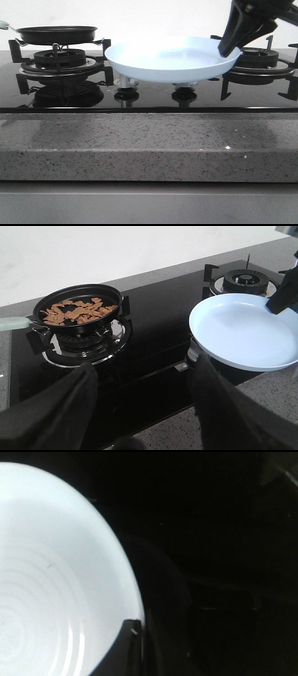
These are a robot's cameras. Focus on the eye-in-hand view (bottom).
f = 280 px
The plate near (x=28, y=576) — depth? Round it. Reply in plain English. Measured from the camera, the plate near (x=28, y=576) is 6 in away.
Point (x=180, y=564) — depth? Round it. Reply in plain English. Measured from the camera, point (x=180, y=564) is 7 in away.
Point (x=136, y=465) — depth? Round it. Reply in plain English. Measured from the camera, point (x=136, y=465) is 8 in away.
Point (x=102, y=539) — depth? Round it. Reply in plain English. Measured from the camera, point (x=102, y=539) is 5 in away.
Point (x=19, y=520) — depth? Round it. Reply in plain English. Measured from the camera, point (x=19, y=520) is 6 in away.
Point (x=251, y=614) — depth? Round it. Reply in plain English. Measured from the camera, point (x=251, y=614) is 7 in away.
